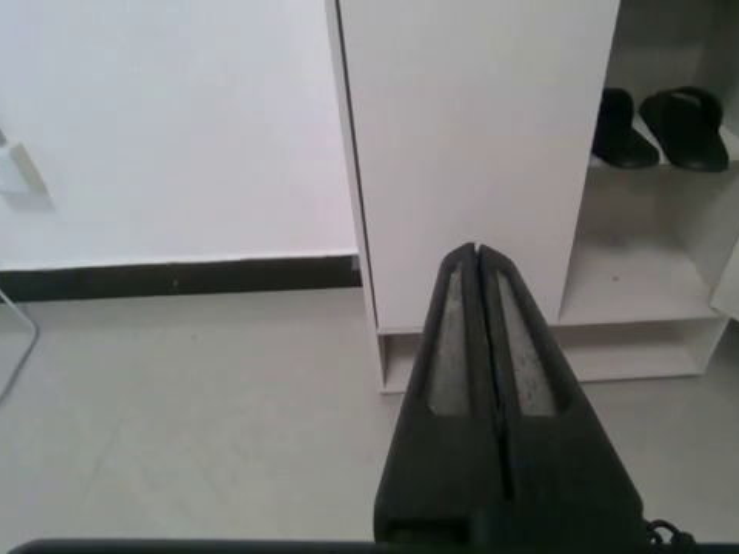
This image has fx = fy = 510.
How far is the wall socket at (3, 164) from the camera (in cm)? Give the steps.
Physical size ≈ 6.1 cm
Edge pixels: (3, 146), (3, 193)
Size in pixels = 193 - 146 = 47 px
Depth = focal length * physical size / size in pixels = 510 * 6.1 / 47 = 66.2 cm
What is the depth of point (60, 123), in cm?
61.1
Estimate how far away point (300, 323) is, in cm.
71.9
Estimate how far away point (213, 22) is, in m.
0.556
